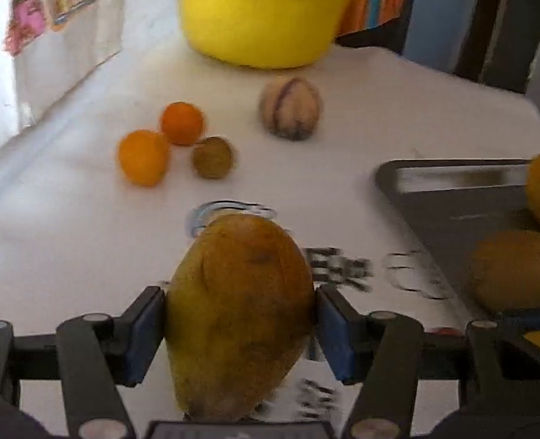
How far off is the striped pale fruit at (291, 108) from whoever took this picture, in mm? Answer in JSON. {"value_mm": 332}
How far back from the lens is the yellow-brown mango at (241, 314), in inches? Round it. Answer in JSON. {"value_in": 5}
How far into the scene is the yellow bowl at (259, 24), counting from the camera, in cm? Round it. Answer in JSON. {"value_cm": 40}
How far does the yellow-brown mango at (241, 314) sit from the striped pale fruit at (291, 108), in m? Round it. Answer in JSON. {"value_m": 0.23}
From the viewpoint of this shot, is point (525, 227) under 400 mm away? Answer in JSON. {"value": true}
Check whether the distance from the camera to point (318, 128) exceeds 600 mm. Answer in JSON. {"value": false}
